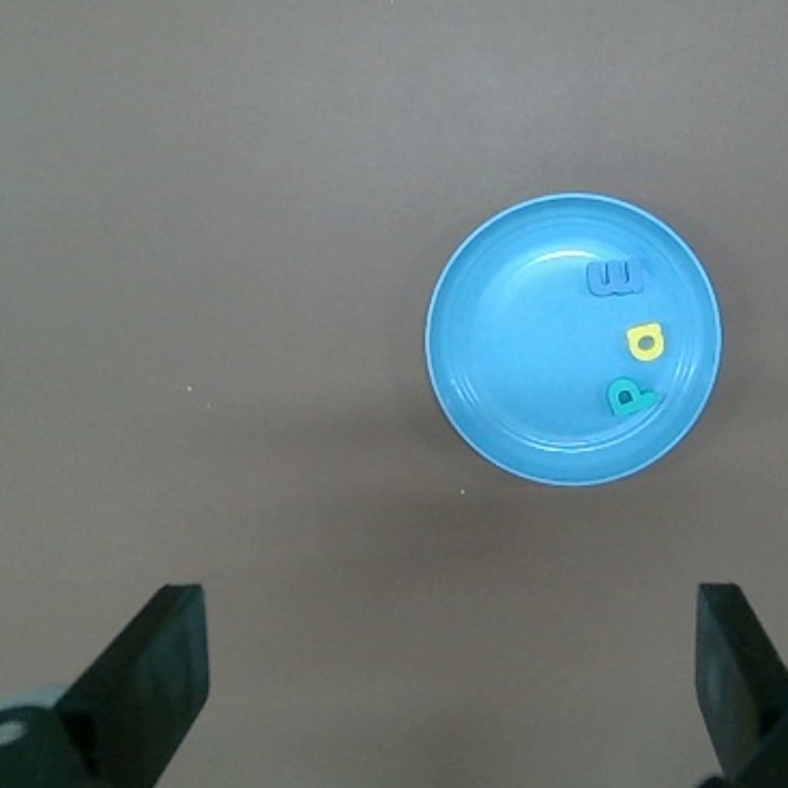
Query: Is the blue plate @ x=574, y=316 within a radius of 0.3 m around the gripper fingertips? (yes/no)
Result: No
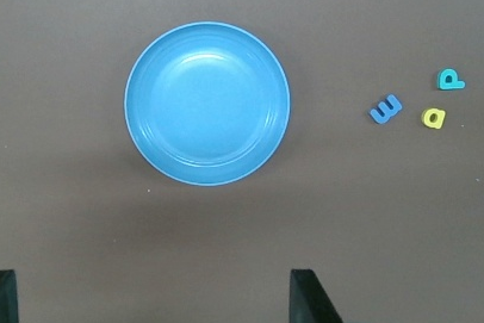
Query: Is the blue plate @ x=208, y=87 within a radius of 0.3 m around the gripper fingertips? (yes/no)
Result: No
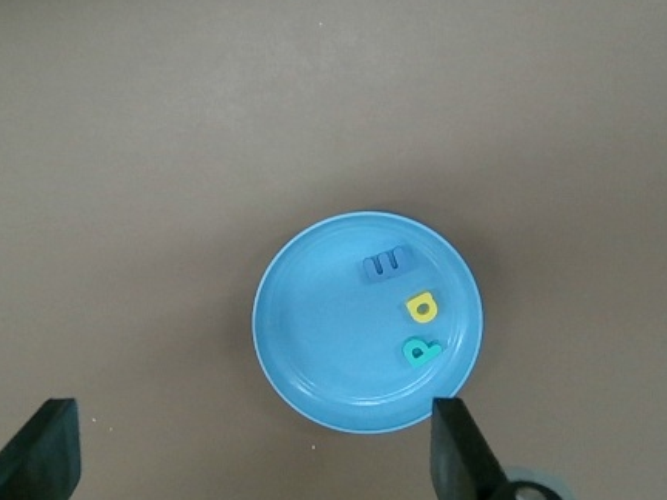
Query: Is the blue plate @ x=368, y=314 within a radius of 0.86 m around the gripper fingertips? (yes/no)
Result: Yes
